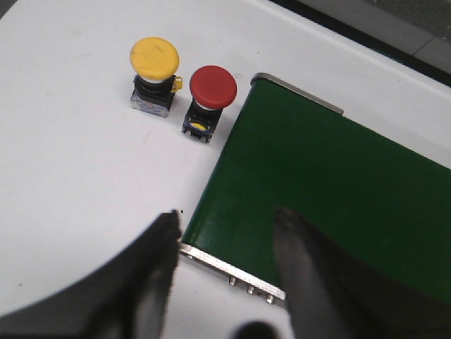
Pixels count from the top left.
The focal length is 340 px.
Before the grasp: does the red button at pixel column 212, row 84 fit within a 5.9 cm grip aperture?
Yes.
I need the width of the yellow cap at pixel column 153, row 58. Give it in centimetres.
Around 3.7 cm.
